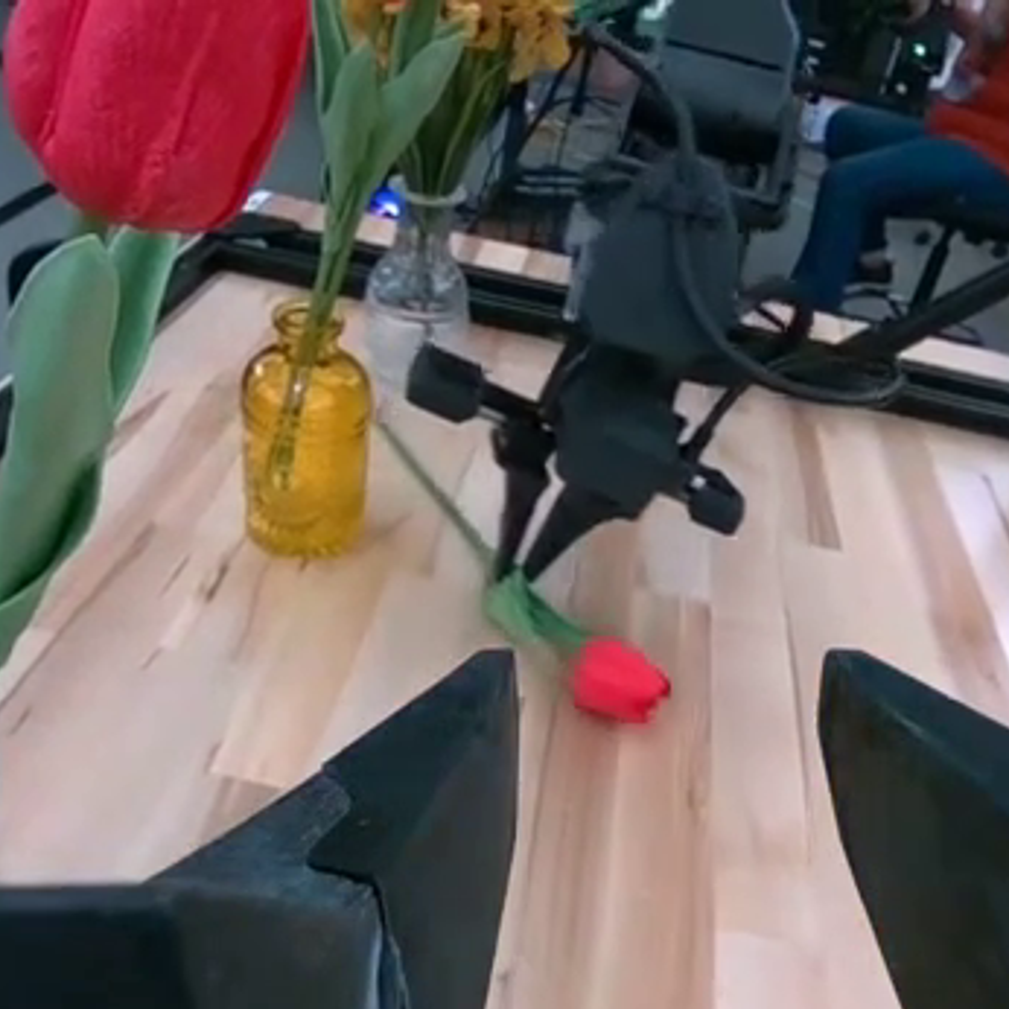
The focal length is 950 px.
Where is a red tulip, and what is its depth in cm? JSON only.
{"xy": [150, 83], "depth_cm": 10.6}
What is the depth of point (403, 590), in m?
0.498
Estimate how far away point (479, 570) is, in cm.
52.4
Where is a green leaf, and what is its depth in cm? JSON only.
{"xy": [45, 494], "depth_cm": 15.4}
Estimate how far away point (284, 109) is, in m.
0.121
